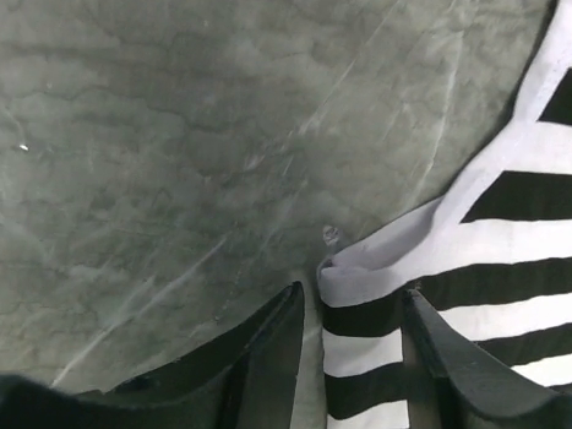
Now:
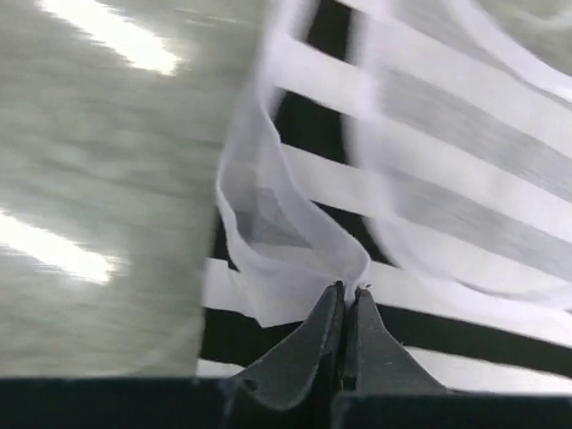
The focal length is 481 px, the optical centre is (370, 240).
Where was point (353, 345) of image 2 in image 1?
on the gripper
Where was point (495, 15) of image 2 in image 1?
out of view
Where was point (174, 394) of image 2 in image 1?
on the gripper
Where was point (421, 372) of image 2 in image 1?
on the gripper
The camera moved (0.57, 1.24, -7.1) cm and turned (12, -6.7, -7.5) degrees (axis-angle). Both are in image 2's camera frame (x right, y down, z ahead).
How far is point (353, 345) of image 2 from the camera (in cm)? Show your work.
Same point in image 1: it moves with the camera, so can't triangulate
Depth ≈ 10.0 cm
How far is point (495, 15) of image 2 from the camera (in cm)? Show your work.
Same point in image 1: out of view, so can't triangulate
Depth ≈ 20.9 cm
